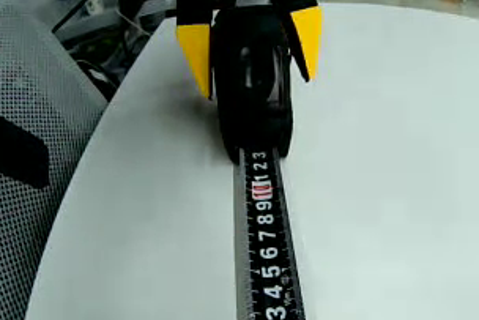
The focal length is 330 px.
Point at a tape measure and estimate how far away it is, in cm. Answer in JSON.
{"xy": [274, 314], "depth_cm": 13.1}
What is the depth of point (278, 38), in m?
0.188
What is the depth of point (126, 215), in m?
0.182
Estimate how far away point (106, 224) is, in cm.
17.8
